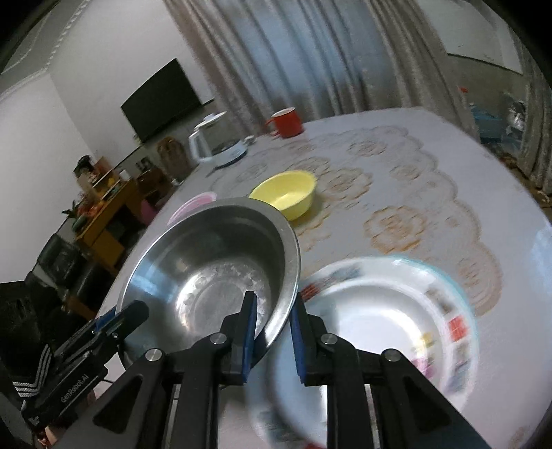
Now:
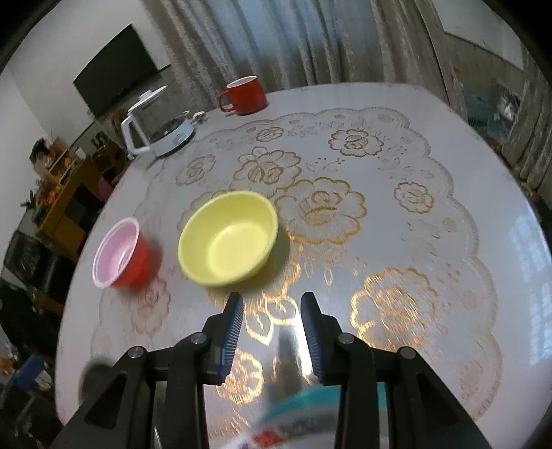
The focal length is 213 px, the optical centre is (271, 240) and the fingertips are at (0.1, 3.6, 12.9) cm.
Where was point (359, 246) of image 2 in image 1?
[368, 198]
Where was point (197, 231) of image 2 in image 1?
[261, 195]
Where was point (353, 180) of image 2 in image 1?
[364, 168]
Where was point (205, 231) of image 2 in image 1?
[267, 196]
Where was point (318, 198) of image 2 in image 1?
[341, 178]
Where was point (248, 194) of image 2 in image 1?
[295, 173]
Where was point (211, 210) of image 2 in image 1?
[270, 183]
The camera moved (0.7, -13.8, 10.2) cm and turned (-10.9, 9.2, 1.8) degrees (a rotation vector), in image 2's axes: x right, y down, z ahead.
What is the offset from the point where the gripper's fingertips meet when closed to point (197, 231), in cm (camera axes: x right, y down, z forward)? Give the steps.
In image 1: (261, 195)
Lens distortion: small
Without the rotation = (261, 195) rotated by (10.9, -9.2, -1.8) degrees = (222, 150)
Shift in y = 150 - 231 = -81 px
Pixels from centre = 150 - 240 = -90 px
Depth = (focal length * move down - pixels from centre * move ahead) / shift = (213 * (-13.8) - (-90) * 10.2) / (-81) = (-2939.4 - (-918)) / (-81) = -2021.4 / (-81) = 25.0 cm
Right of the camera ≈ -9.0 cm
Down from the camera ≈ -1.1 cm
From the fingertips = (right, down, depth) - fingertips = (-9.0, -1.1, 25.0) - (0.1, 3.6, 12.9) = (-9.1, -4.7, 12.1) cm
Between the fingers? no
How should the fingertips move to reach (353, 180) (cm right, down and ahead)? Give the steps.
In image 1: (364, 168)
Lens distortion: too large to triangulate
Estimated depth ≈ 26.5 cm
Right of the camera ≈ 11.1 cm
Down from the camera ≈ -8.2 cm
From the fingertips = (right, down, depth) - fingertips = (11.1, -8.2, 26.5) - (0.1, 3.6, 12.9) = (11.0, -11.8, 13.6) cm
Between the fingers? no
